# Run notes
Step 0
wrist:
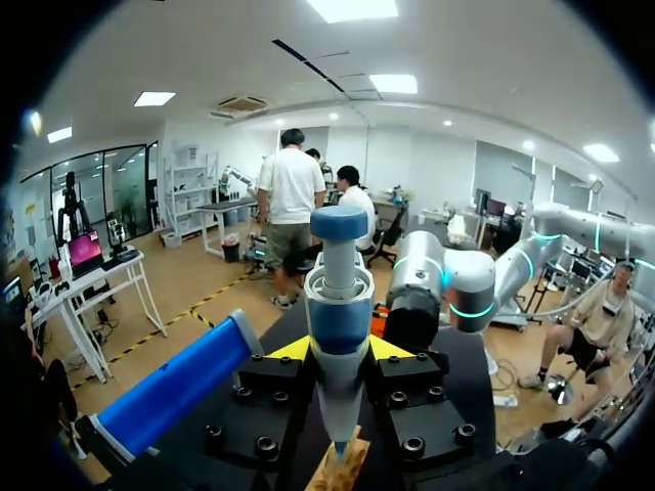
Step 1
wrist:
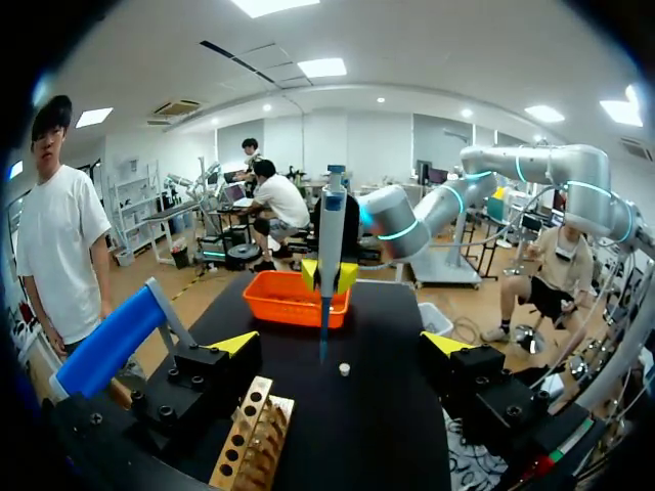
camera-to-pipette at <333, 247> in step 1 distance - 0.7 feet
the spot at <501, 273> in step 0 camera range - 1.3 feet
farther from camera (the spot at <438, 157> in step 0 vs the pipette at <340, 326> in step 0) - The spot at <438, 157> in step 0
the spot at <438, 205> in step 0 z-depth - 15.2 feet
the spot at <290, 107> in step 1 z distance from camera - 12.9 feet
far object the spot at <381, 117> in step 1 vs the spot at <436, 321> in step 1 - The spot at <381, 117> in step 1
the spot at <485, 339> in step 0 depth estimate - 5.2 feet
